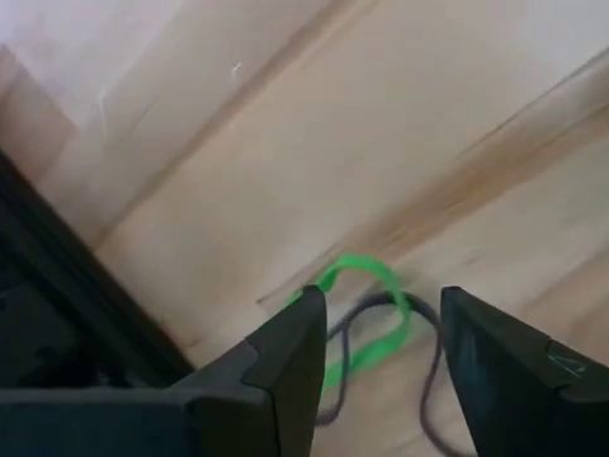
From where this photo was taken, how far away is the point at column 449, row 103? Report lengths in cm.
I'd estimate 11.6 centimeters.
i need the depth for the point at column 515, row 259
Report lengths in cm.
12.4 centimeters.
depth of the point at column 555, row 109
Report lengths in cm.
Roughly 10.8 centimeters.
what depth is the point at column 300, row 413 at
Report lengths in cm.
Roughly 7.4 centimeters.
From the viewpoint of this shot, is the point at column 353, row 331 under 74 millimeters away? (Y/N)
N
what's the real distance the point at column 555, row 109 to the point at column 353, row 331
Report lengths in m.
Roughly 0.098 meters in a straight line.
